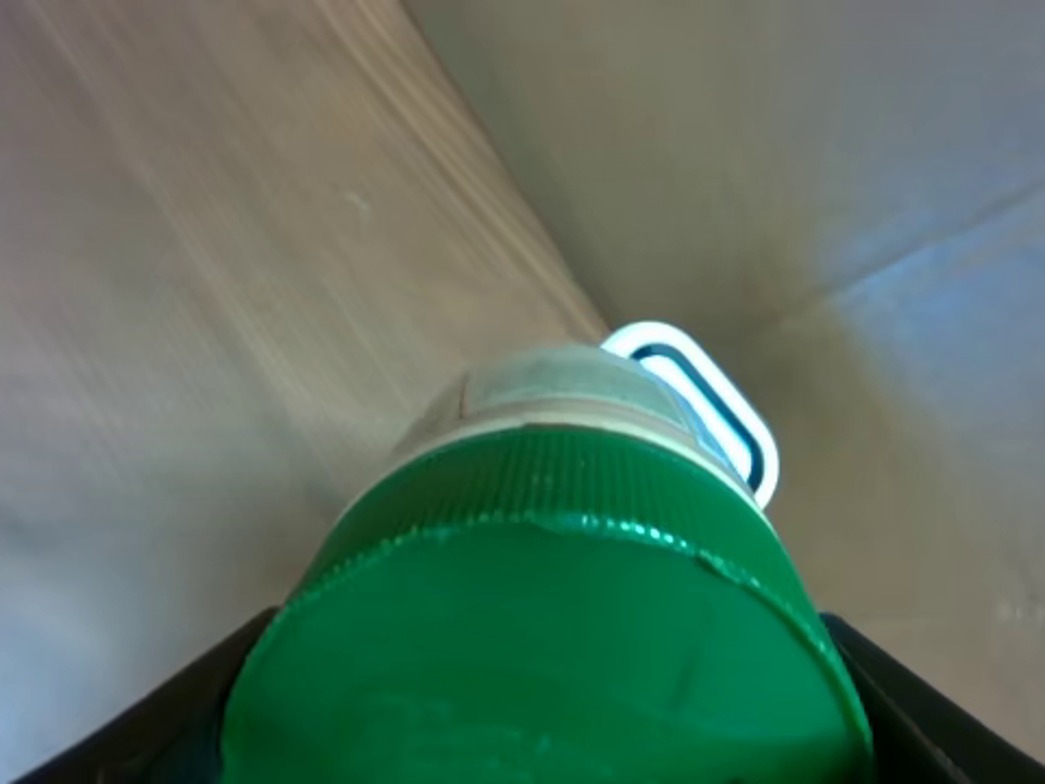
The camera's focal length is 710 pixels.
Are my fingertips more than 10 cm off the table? Yep.
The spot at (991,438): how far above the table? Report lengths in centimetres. Approximately 14.0 cm.
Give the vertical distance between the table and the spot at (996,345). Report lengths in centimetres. Approximately 16.0 cm.
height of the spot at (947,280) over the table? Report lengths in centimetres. Approximately 15.8 cm.
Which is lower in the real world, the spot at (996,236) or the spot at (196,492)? The spot at (196,492).
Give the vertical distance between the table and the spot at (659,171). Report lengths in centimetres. Approximately 7.4 cm.
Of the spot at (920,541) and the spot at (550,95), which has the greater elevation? The spot at (920,541).
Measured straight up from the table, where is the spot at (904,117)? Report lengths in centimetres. Approximately 17.5 cm.
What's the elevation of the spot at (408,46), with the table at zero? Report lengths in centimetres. Approximately 0.0 cm.
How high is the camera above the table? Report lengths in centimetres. Approximately 29.1 cm.
